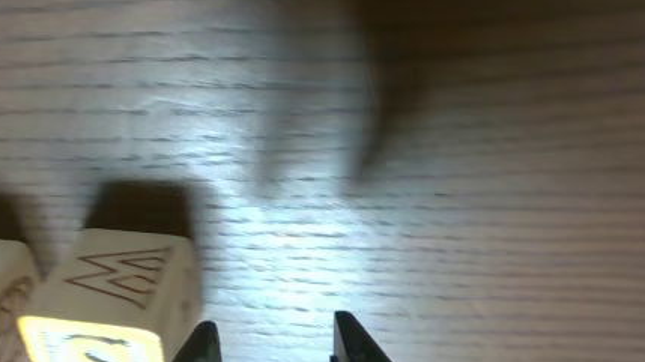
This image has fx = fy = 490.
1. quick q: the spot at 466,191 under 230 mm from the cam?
Yes.
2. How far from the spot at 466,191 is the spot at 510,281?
About 28 mm.
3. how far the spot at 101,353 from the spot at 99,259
About 22 mm.
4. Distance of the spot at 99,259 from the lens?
About 108 mm.
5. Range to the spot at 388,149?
About 104 mm.
